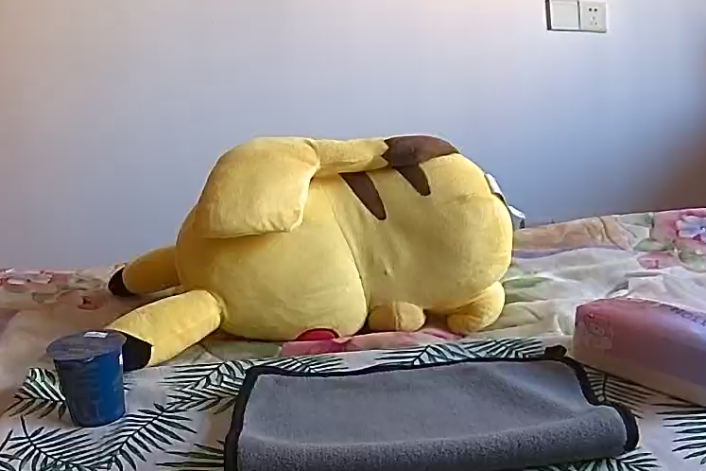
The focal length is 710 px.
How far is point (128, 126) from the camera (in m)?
1.631
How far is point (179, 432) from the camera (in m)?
0.534
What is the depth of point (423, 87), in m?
1.627
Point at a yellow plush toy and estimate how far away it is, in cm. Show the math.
Position in the image: (302, 235)
Edges: (298, 138), (317, 327)
Size in pixels = sqrt((317 - 298)^2 + (327 - 138)^2) = 190 px
Physical size: about 20.4 cm
Depth = focal length * physical size / size in pixels = 710 * 20.4 / 190 = 76.2 cm
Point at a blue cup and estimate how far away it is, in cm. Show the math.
Position in the image: (87, 357)
Edges: (85, 332), (87, 427)
Size in pixels = sqrt((87 - 85)^2 + (427 - 332)^2) = 95 px
Physical size: about 7.6 cm
Depth = focal length * physical size / size in pixels = 710 * 7.6 / 95 = 56.8 cm
